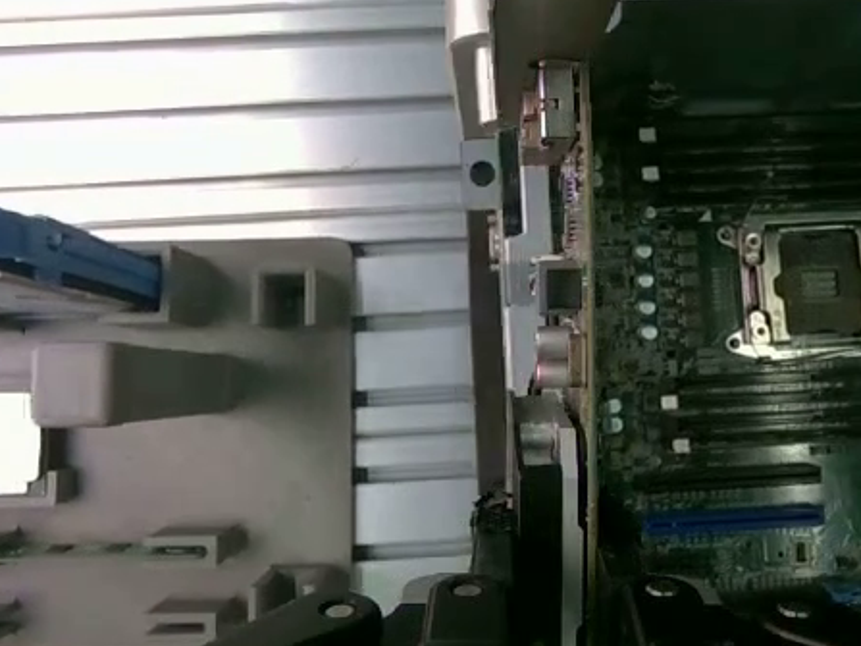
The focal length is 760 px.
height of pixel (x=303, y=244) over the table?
around 0 mm
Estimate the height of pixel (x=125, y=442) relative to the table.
around 0 mm
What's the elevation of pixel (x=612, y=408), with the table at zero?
around 21 mm
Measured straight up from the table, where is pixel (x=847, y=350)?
around 16 mm
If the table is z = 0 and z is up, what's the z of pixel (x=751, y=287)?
around 19 mm
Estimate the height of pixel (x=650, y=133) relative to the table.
around 34 mm
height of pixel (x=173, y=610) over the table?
around 18 mm
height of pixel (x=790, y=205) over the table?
around 17 mm
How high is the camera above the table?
around 401 mm
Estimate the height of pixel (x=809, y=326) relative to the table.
around 17 mm
